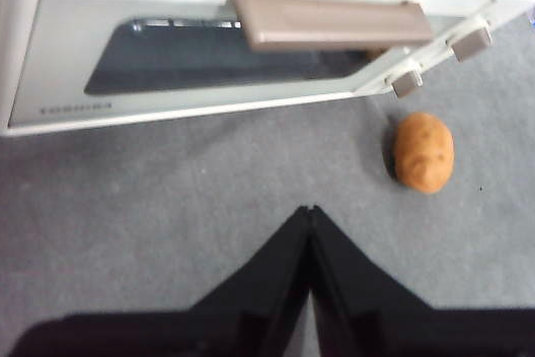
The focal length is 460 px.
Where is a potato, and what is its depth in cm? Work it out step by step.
Pixel: (425, 150)
Opposite edges: (423, 112), (423, 192)
Span in the image = 192 - 112 = 80 px
Actual span ≈ 8.8 cm
Depth = focal length · actual span / span in the image = 460 · 8.8 / 80 = 50.6 cm
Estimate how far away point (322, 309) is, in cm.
10.3
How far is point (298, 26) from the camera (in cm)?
21.5
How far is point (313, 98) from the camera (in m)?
0.429
